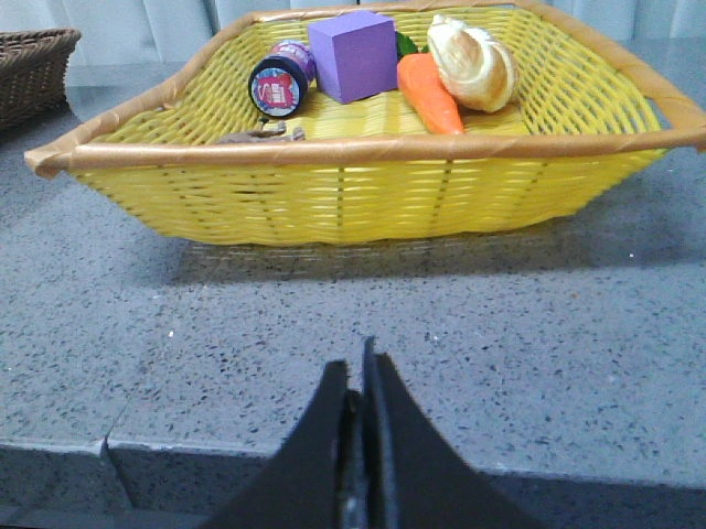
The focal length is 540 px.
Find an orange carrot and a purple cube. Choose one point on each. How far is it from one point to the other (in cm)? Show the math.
Orange carrot: at (420, 85), depth ≈ 43.2 cm
Purple cube: at (354, 44), depth ≈ 46.4 cm
Difference across the image ≈ 6.8 cm
Depth difference = 46.4 - 43.2 = 3.2 cm
Straight-line distance = √(difference across the image² + depth difference²) = √(6.8² + 3.2²) = 7.5 cm
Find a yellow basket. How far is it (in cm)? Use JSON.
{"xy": [368, 176], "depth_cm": 23.6}
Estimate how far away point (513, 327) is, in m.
0.229
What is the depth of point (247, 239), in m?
0.278
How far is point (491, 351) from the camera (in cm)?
21.9
